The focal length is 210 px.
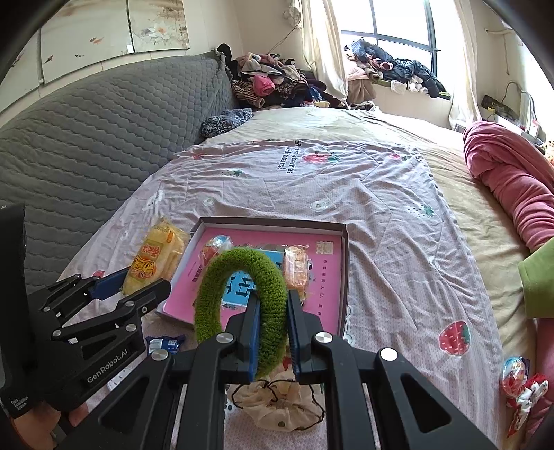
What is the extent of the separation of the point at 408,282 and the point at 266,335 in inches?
11.97

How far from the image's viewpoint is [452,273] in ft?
0.945

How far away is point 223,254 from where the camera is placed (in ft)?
0.431

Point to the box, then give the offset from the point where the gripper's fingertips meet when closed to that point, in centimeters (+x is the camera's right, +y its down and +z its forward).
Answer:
(325, 277), offset (8.2, 2.0, 20.8)

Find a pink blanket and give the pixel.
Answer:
(512, 180)

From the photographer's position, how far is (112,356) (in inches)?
3.00

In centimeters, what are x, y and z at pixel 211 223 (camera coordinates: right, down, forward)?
(-13.8, -4.0, 45.3)

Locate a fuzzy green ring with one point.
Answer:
[239,273]

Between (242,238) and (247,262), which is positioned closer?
(247,262)

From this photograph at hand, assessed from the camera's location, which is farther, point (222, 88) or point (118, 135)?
point (222, 88)

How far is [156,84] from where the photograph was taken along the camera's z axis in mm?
727

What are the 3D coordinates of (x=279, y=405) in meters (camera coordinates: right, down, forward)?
(0.005, 0.185, 0.188)

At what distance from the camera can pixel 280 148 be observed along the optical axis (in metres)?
0.710

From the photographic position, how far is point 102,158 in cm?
55.9

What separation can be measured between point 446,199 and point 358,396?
0.612 m

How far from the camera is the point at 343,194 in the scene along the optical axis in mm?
469

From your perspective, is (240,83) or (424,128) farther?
(240,83)

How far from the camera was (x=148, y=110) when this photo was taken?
28.23 inches

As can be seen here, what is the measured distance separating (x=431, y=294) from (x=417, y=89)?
2.661 m

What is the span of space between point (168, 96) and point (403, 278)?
1231 millimetres

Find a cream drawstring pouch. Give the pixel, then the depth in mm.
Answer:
(280, 401), 193 mm
